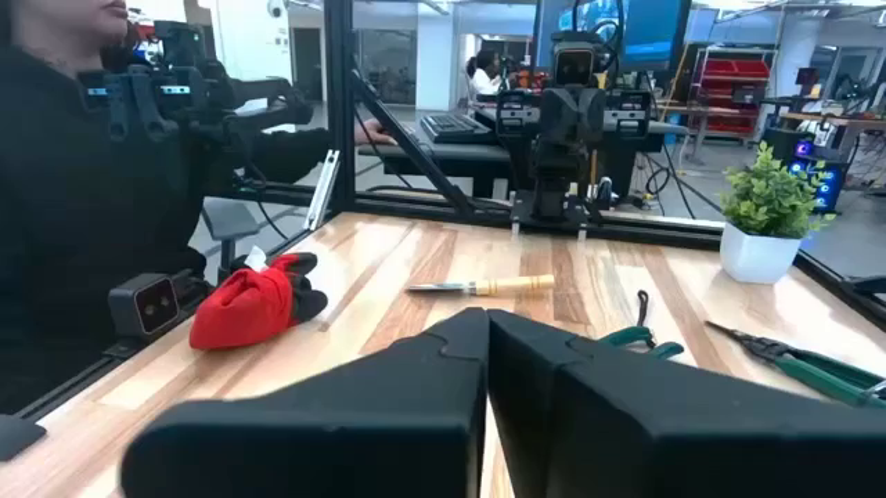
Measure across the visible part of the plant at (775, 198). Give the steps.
True size ≈ 8.0 cm
Edge pixels: (755, 234), (790, 174)
Size in pixels = √((790 − 755)² + (234 − 174)²) = 69 px
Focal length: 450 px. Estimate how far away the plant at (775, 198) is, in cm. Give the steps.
Depth = focal length × true size ÷ size in pixels = 450 × 8.0 ÷ 69 = 52.2 cm
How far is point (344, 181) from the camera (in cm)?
78.5
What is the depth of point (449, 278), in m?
0.568
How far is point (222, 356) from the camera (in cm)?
39.5
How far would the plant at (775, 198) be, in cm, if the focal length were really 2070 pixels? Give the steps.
Depth = focal length × true size ÷ size in pixels = 2070 × 8.0 ÷ 69 = 240.0 cm
